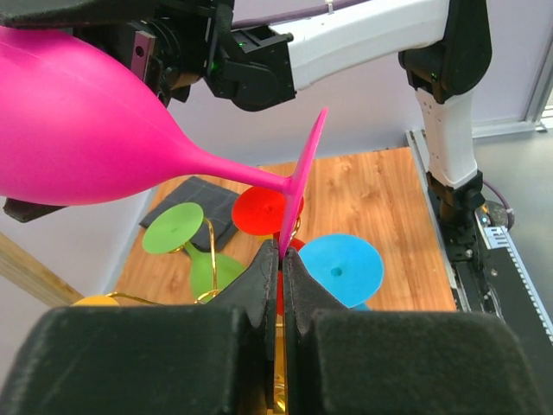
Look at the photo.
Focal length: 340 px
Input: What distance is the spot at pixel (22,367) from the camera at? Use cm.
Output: 3.1 cm
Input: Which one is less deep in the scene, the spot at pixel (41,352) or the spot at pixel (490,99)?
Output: The spot at pixel (41,352)
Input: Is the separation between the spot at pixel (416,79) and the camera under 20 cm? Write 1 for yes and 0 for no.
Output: 0
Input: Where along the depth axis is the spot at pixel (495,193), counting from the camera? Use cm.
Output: 68.9 cm
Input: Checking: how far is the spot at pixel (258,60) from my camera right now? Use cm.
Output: 29.5 cm
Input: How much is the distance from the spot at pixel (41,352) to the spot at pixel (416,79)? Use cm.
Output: 49.2 cm
